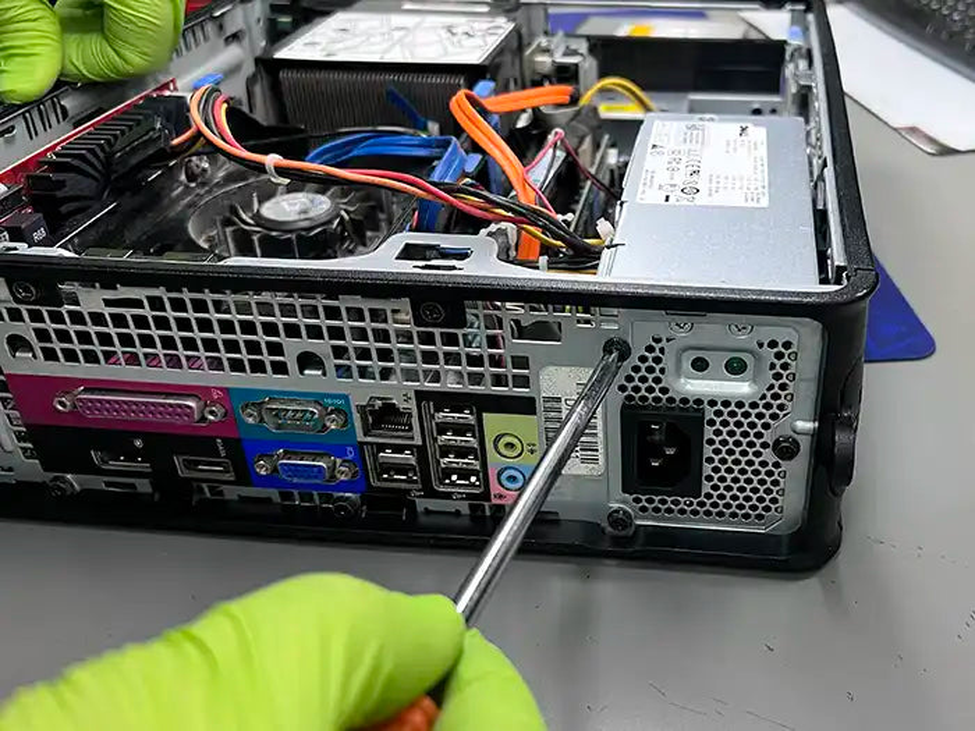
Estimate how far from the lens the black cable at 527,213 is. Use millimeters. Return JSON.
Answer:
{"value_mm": 644}
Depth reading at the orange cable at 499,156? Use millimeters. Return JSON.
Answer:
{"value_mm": 719}
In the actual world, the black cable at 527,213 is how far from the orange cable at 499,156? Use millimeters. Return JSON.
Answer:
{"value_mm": 82}
